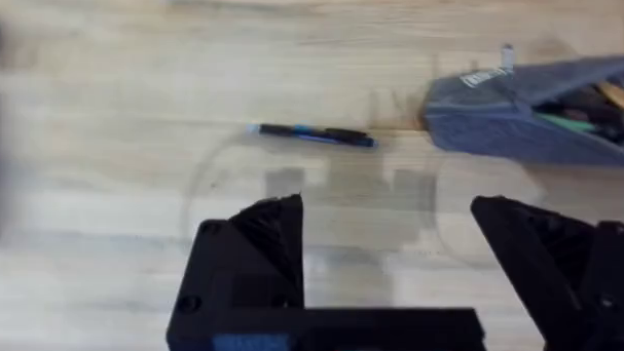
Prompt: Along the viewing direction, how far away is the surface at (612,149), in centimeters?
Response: Close to 33.7 cm.

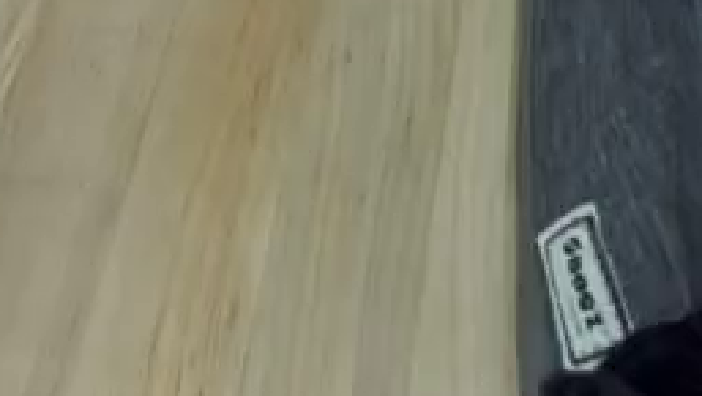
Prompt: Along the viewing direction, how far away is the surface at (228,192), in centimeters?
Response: Close to 30.3 cm.

